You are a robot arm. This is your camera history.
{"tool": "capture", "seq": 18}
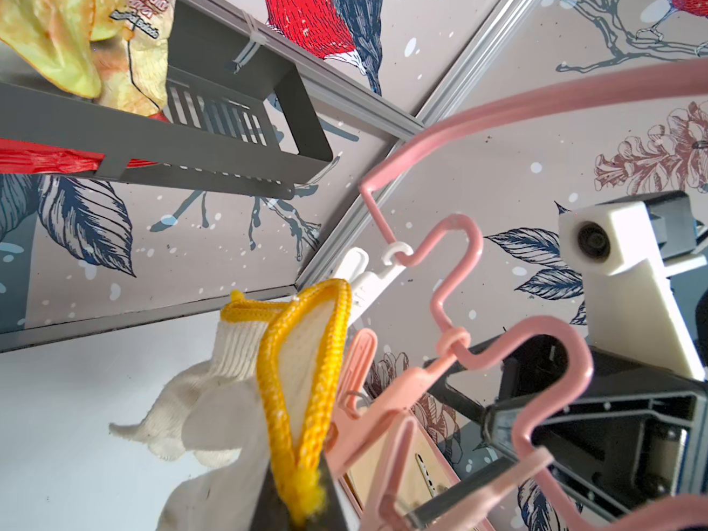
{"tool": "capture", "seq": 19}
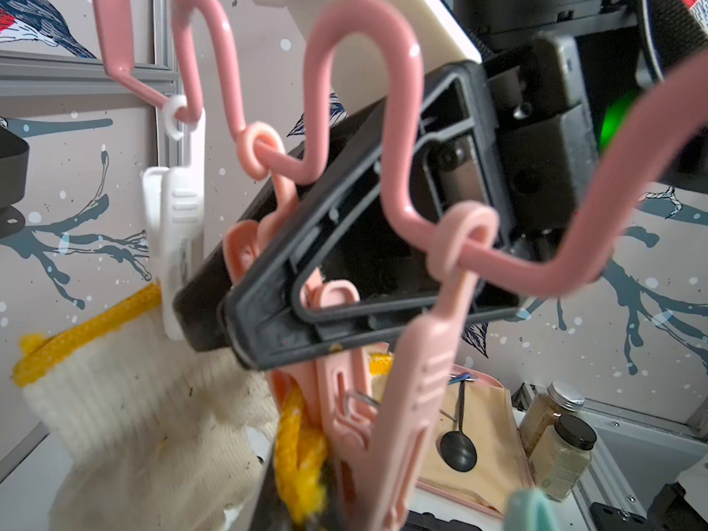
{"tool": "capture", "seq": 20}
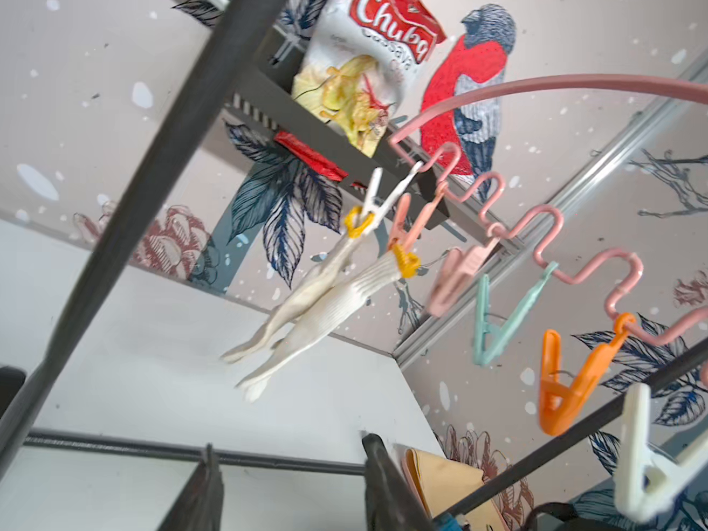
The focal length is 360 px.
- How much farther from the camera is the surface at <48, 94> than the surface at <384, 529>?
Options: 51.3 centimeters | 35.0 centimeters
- 35.0 centimeters
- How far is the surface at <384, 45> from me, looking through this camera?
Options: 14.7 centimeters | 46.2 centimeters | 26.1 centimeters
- 46.2 centimeters
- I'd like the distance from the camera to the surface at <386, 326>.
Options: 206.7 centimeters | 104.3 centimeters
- 104.3 centimeters
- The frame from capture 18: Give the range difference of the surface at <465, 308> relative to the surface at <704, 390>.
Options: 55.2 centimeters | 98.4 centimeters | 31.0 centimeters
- 55.2 centimeters
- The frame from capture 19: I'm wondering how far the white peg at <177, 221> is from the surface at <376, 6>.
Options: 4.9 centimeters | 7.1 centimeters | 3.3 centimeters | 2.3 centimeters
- 7.1 centimeters
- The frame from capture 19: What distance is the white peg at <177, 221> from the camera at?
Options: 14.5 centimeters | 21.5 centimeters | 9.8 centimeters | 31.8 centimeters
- 9.8 centimeters
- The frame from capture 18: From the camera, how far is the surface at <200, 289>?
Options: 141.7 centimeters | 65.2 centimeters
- 65.2 centimeters
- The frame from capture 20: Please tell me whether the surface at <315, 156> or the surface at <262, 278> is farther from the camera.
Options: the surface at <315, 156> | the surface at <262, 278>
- the surface at <262, 278>
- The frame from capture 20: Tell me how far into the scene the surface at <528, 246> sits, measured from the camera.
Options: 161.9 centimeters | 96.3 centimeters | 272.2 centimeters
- 96.3 centimeters
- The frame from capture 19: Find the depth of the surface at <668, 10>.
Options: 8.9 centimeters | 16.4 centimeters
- 16.4 centimeters
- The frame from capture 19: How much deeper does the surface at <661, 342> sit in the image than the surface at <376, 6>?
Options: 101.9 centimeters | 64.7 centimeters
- 64.7 centimeters
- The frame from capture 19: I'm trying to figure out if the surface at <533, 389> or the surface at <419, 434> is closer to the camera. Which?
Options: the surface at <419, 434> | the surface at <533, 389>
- the surface at <419, 434>
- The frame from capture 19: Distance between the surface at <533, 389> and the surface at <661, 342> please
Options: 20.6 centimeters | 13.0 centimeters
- 20.6 centimeters
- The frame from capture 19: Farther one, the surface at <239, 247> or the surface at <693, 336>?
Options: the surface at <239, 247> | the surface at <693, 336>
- the surface at <693, 336>
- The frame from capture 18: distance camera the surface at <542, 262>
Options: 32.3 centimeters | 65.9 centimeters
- 65.9 centimeters
